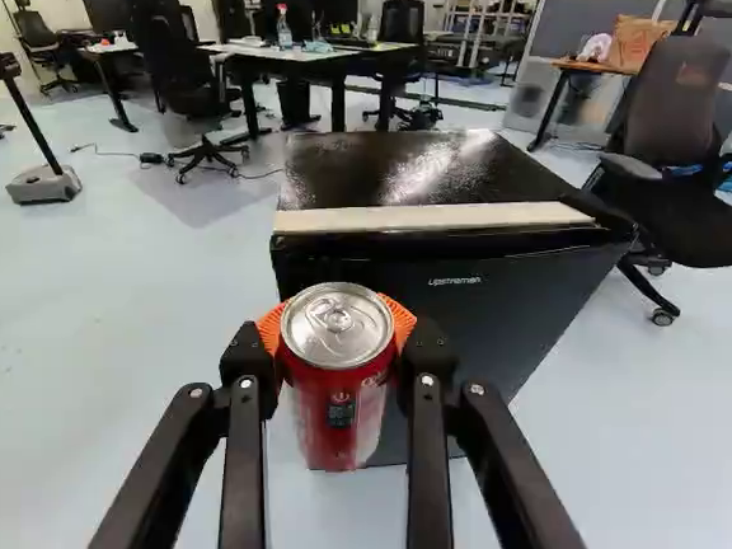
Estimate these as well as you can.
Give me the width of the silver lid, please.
5.5 cm

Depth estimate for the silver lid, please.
15.0 cm

